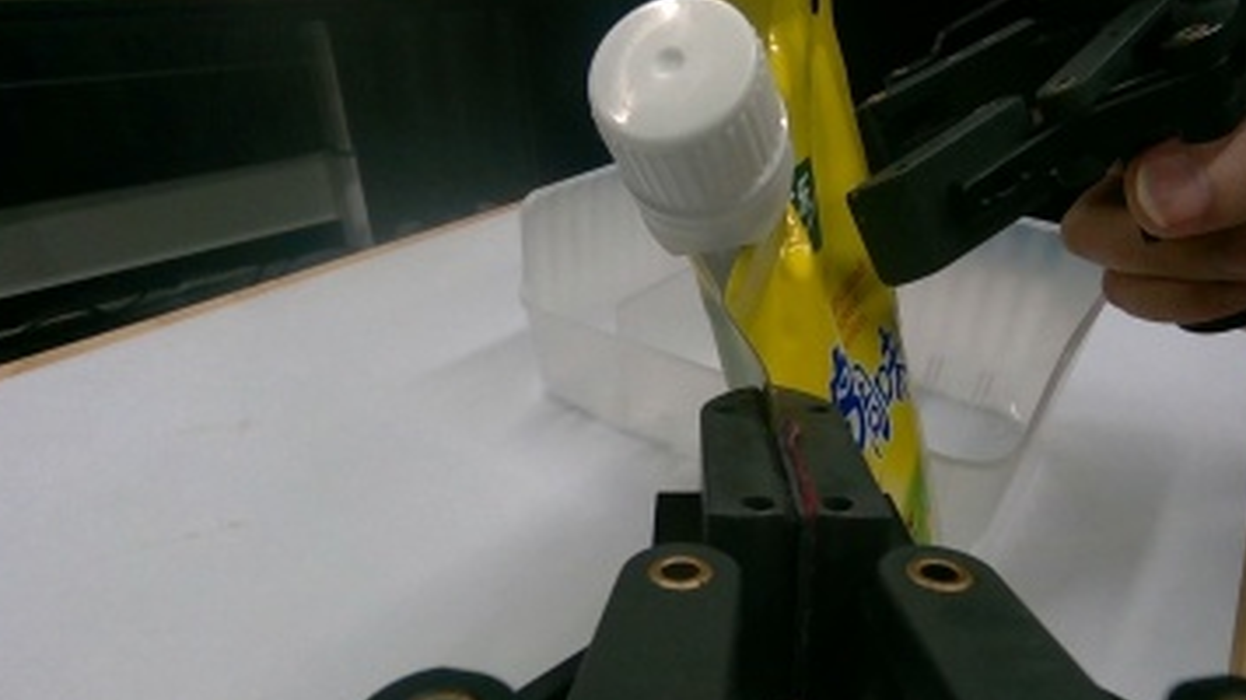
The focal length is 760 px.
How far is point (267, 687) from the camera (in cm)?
22.9
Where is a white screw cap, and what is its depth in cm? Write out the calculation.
Pixel: (691, 110)
Opposite edges: (613, 153), (778, 96)
Size in pixels = √((778 - 613)² + (153 - 96)²) = 175 px
Physical size ≈ 2.2 cm
Depth = focal length · physical size / size in pixels = 760 · 2.2 / 175 = 9.6 cm
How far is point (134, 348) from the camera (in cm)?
39.0
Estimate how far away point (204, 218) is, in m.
1.483
